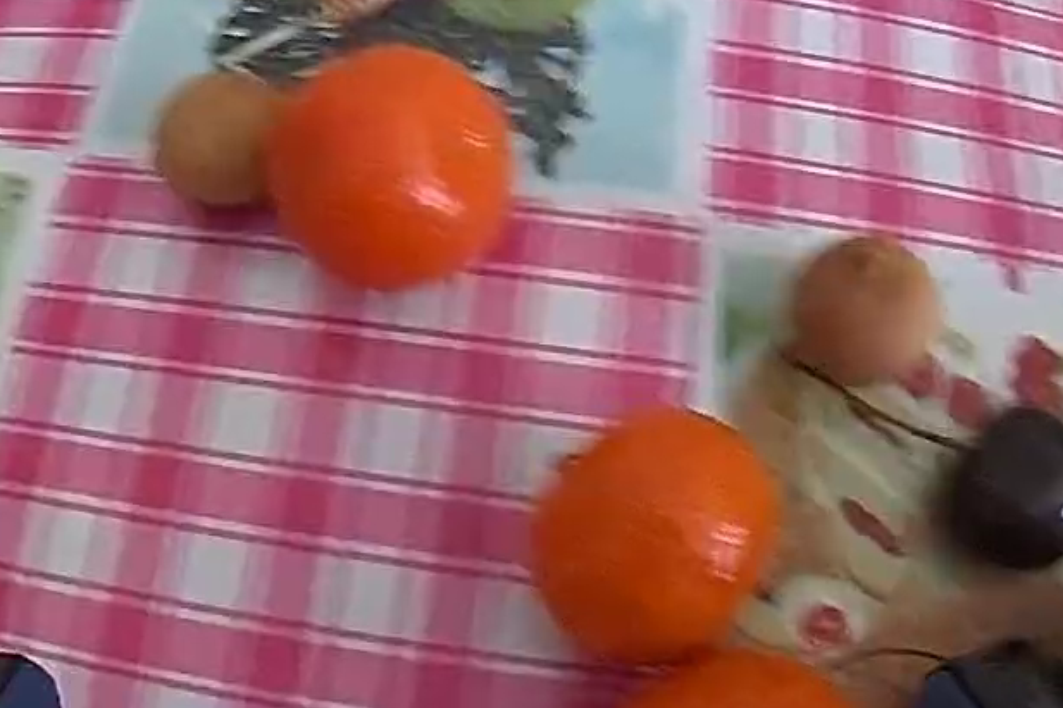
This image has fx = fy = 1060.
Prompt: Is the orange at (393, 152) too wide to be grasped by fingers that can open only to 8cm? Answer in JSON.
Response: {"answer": false}

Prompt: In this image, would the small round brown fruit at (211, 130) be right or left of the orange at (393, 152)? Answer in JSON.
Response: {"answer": "left"}

